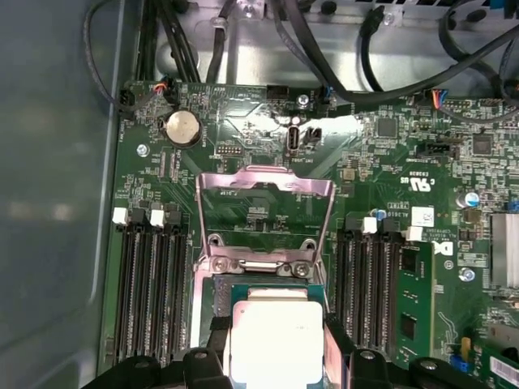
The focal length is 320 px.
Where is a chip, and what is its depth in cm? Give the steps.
Location: (482, 142)
Edge pixels: (482, 134), (482, 154)
Apparent span = 154 - 134 = 20 px
True span ≈ 1.2 cm
Depth = focal length × true span / apparent span = 320 × 1.2 / 20 = 19.2 cm
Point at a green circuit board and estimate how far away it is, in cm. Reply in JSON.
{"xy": [401, 162], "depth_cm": 19.2}
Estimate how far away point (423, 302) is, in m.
0.16
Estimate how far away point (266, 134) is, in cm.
19.4
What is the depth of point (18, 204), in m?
0.12
